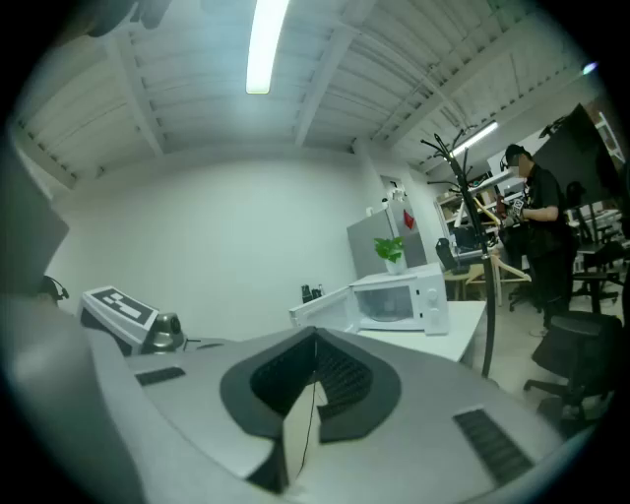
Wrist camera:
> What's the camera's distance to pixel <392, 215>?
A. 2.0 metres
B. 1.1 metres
B
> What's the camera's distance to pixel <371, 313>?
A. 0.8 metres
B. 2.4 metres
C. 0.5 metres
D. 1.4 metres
A
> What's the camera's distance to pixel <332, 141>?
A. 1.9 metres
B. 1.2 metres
A
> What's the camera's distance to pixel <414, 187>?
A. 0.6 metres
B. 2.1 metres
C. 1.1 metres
B
